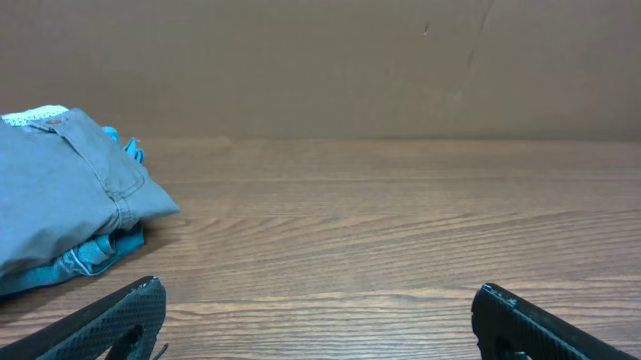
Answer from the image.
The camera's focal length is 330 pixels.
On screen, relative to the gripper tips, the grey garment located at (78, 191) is higher.
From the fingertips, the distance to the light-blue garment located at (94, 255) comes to 0.277 m.
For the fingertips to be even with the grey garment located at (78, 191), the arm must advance 0.182 m.
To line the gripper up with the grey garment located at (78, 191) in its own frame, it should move 0.216 m left and 0.063 m down.
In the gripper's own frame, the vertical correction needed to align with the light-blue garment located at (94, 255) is 0.113 m down.
